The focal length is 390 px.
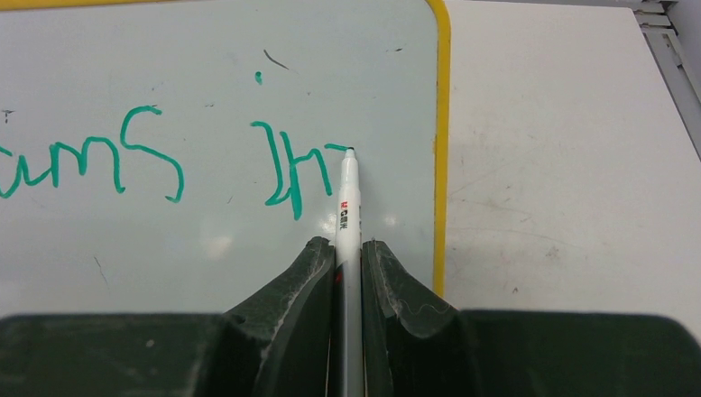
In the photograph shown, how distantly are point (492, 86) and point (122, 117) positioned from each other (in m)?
0.41

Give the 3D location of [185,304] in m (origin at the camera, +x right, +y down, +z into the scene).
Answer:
(-0.095, 0.061, 0.226)

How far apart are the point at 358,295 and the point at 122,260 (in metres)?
0.16

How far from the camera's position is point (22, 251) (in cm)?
21.5

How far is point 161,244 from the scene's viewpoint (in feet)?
0.69

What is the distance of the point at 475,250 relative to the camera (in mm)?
367

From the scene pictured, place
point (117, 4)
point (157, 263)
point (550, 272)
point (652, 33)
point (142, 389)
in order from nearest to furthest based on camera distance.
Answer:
point (142, 389) < point (117, 4) < point (157, 263) < point (550, 272) < point (652, 33)

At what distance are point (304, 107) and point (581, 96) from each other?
422 mm

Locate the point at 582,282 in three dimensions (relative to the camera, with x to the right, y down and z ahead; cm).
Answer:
(21.1, 7.7, 35.0)

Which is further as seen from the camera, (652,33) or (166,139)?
(652,33)

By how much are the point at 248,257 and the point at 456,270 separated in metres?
0.21

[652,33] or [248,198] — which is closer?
[248,198]

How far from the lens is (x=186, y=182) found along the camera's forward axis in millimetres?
198

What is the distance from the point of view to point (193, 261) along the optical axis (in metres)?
0.21

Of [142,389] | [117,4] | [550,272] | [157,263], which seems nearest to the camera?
[142,389]

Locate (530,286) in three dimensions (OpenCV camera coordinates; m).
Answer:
(0.163, 0.079, 0.349)

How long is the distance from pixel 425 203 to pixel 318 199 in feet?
0.18

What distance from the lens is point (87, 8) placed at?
6.66 inches

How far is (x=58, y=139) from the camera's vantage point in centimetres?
19.1

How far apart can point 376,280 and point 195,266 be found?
0.15 m

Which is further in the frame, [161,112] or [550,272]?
[550,272]

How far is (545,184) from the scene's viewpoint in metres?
0.40

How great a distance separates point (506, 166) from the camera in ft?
1.35
